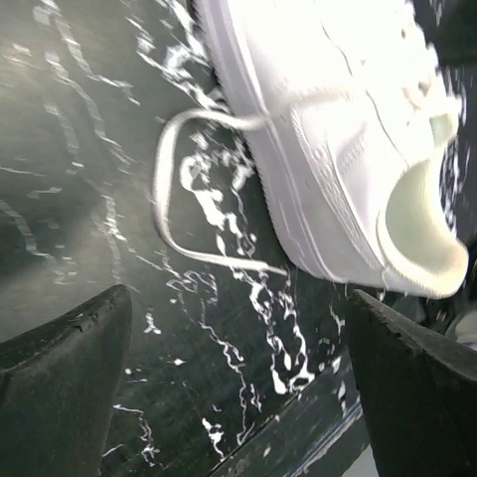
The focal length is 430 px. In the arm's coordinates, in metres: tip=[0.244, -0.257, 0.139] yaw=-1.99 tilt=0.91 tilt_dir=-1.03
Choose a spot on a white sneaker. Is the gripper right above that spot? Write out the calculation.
White sneaker: at (326, 64)
Going straight down, the gripper lands at: (113, 244)
Offset right in the picture: about 0.097 m
Offset up in the picture: about 0.098 m
Picture right, in the arm's axes = (cos(yaw), sin(yaw)) = (cos(-1.99), sin(-1.99)) = (-0.407, -0.913)
Picture up, in the arm's axes = (-sin(yaw), cos(yaw)) = (0.913, -0.407)
Move = offset right * picture right + offset up * picture up = 0.097 * (-0.407, -0.913) + 0.098 * (0.913, -0.407) = (0.050, -0.128) m
New position = tip + move = (0.244, -0.257) + (0.050, -0.128) = (0.294, -0.385) m
Length of the move = sqrt(0.050^2 + (-0.128)^2) = 0.137 m
Lined up (within 0.02 m)? 0.137 >= 0.02, so no
